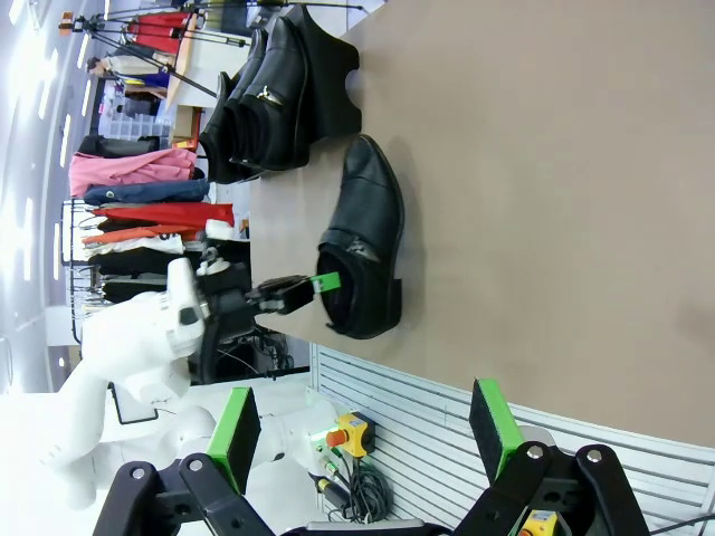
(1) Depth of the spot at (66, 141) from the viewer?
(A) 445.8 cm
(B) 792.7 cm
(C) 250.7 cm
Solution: A
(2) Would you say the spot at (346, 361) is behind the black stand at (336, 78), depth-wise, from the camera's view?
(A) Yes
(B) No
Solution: A
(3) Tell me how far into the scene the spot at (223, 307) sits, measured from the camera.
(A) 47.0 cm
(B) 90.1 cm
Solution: A
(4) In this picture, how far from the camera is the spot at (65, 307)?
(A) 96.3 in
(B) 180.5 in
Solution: B
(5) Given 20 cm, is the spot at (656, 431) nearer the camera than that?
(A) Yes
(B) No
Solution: B
